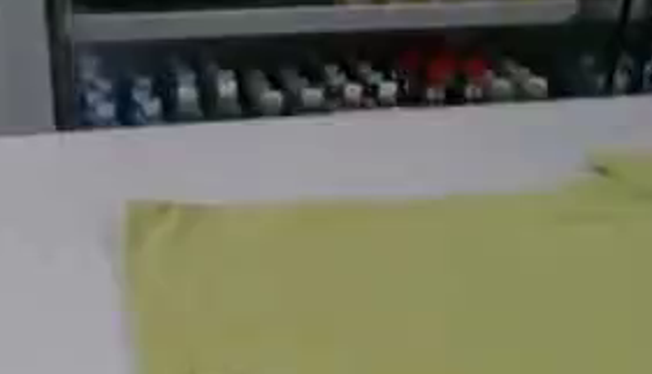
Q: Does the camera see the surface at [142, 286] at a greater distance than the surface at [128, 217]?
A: no
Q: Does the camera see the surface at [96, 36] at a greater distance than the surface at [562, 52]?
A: no
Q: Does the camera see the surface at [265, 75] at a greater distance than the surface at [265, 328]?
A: yes
